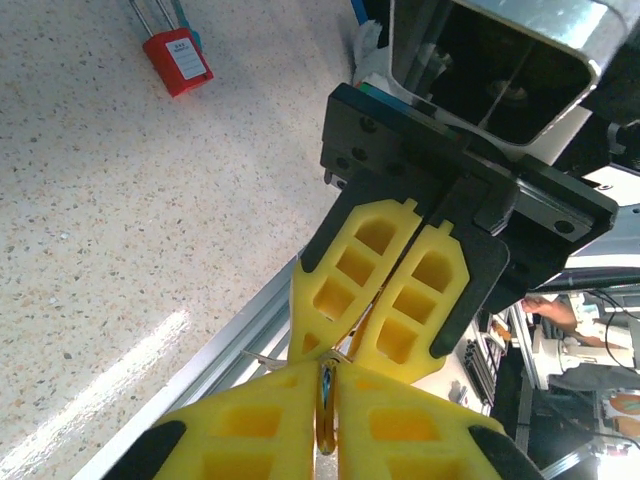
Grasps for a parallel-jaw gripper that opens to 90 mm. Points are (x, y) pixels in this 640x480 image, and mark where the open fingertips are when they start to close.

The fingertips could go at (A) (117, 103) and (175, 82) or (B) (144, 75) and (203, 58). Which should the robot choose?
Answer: B

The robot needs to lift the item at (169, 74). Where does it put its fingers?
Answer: [[134, 73], [205, 51]]

